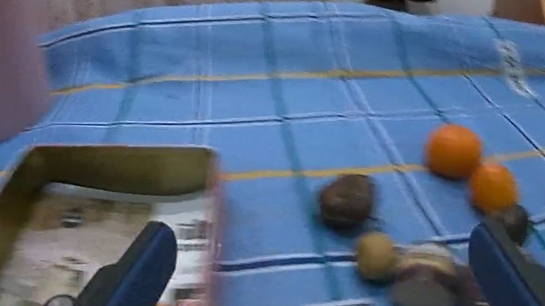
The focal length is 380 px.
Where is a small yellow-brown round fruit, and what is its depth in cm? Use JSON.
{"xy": [375, 249], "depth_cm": 20.0}
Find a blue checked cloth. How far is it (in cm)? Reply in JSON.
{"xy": [302, 95], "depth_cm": 38.4}
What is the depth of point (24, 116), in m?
0.302
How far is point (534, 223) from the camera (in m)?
0.246
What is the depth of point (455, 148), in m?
0.279
